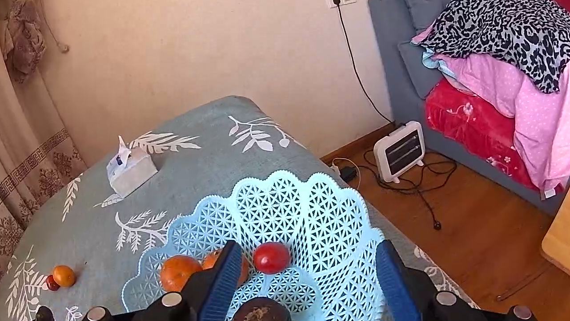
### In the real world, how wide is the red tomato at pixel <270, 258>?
3.0 centimetres

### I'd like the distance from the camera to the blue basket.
18.4 centimetres

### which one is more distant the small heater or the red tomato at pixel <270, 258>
the small heater

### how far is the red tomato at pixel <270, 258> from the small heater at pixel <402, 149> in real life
126.6 centimetres

